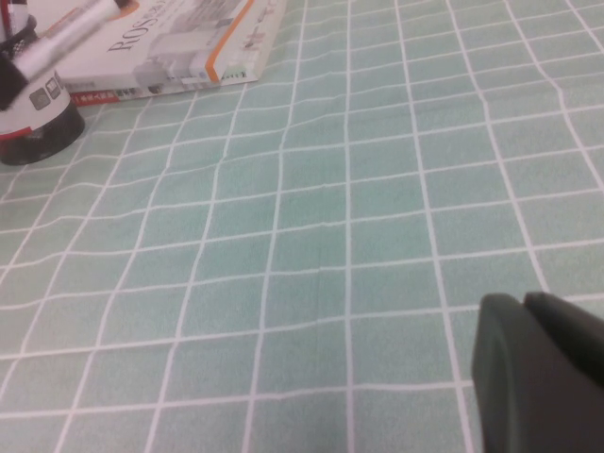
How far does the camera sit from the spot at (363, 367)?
Around 0.265 m.
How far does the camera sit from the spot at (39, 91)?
Around 0.465 m.
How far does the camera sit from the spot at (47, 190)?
Around 0.449 m.
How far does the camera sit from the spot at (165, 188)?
Around 0.417 m.
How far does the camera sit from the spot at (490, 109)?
Around 0.398 m.
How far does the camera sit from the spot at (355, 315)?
Around 0.291 m.
